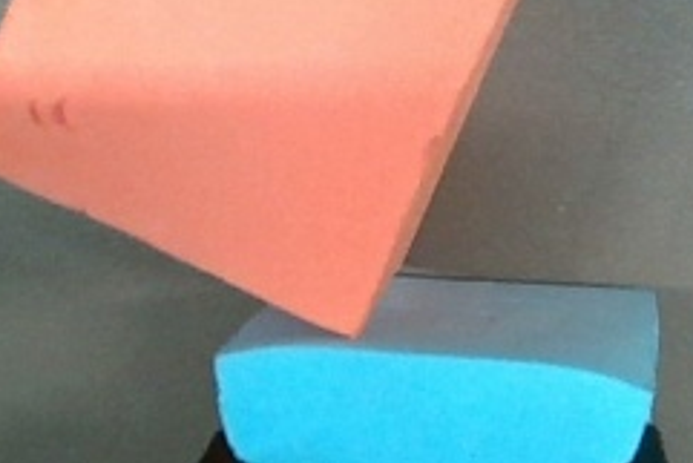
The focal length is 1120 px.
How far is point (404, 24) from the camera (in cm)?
14.9
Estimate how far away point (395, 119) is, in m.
0.149
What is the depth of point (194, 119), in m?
0.150
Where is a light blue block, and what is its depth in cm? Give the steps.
Pixel: (441, 461)
Edges: (217, 395), (654, 395)
Apparent size = 654 - 217 = 437 px
True size ≈ 5.6 cm
Distance = focal length × true size / apparent size = 1120 × 5.6 / 437 = 14.4 cm
